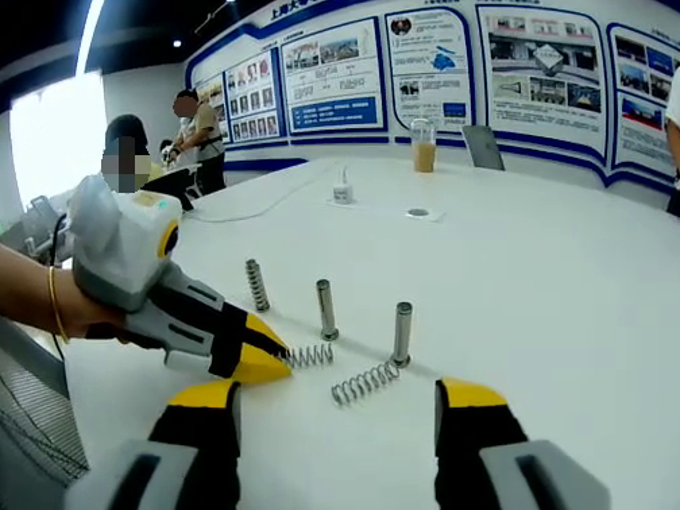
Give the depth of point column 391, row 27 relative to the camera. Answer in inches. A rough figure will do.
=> approx. 68 inches
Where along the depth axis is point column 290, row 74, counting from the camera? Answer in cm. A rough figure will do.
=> approx. 252 centimeters
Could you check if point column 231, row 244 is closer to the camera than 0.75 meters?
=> yes
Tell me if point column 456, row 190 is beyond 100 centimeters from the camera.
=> no
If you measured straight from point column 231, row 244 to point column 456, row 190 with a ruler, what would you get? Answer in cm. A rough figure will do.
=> approx. 53 centimeters
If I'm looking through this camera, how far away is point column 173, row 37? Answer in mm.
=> approx. 2771 millimeters
